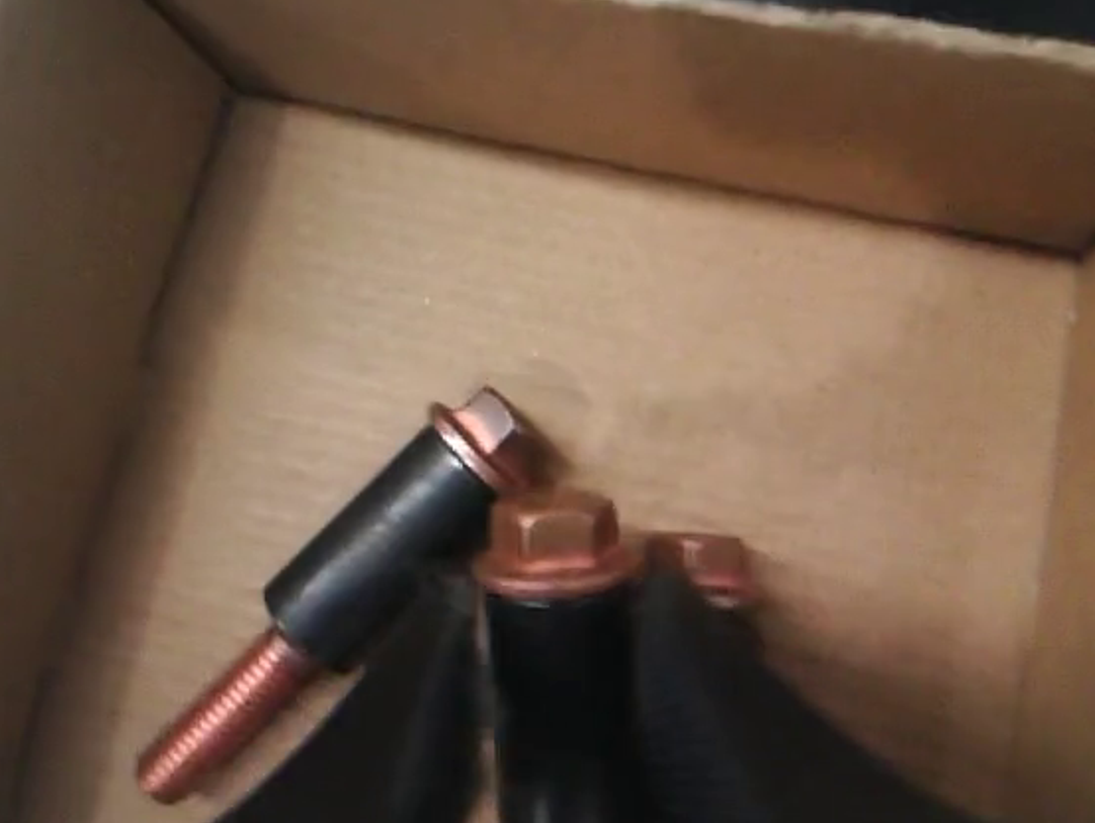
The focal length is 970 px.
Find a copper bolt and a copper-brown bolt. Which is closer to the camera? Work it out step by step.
Copper bolt: at (556, 548), depth ≈ 10.3 cm
Copper-brown bolt: at (348, 580), depth ≈ 12.8 cm
Depths: 10.3 < 12.8
Answer: copper bolt
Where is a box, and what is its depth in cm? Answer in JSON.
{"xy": [823, 277], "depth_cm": 15.0}
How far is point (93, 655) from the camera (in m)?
0.143
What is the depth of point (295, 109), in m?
0.161
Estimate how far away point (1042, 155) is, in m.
0.123
